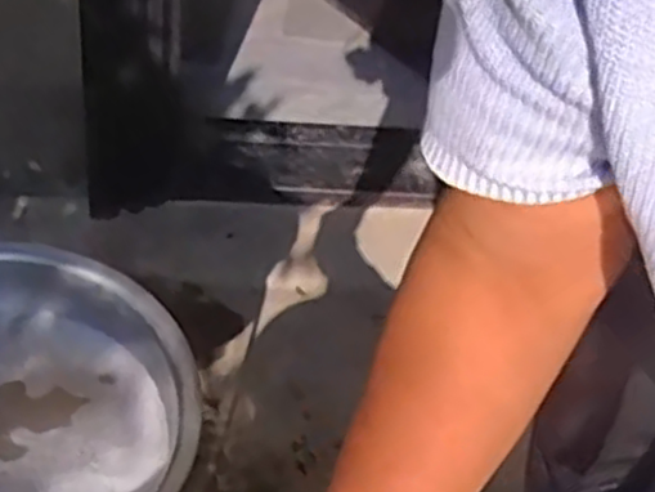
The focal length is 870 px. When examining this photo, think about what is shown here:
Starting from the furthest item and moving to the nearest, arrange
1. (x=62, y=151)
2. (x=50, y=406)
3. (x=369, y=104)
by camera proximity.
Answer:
(x=369, y=104)
(x=62, y=151)
(x=50, y=406)

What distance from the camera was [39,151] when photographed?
1517 mm

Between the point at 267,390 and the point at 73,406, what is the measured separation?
657mm

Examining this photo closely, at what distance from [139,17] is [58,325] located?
2.406ft

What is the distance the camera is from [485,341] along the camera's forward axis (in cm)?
38.8

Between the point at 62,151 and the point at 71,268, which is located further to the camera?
the point at 62,151

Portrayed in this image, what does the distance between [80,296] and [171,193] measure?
32.23 inches

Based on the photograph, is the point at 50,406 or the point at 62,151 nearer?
the point at 50,406

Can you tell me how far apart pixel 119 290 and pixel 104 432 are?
13.1cm

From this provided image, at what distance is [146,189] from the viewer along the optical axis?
1577 mm

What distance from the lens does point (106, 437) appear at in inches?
28.30

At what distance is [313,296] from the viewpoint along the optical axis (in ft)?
5.01

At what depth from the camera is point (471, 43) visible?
0.29 meters

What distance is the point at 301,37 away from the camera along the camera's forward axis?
209.6 centimetres

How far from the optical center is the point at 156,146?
154.4 cm

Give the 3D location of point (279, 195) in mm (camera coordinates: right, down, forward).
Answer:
(-97, -93, 1642)

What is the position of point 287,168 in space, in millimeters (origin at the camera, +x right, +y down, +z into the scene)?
(-85, -146, 1675)

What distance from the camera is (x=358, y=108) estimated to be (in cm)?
190.9

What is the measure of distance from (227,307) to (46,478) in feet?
2.66

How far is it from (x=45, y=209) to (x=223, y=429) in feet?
1.86

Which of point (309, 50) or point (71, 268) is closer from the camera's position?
point (71, 268)

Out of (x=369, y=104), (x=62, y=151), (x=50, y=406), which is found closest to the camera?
(x=50, y=406)

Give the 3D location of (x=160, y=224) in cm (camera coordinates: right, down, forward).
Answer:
(-31.3, -3.9, 157.5)
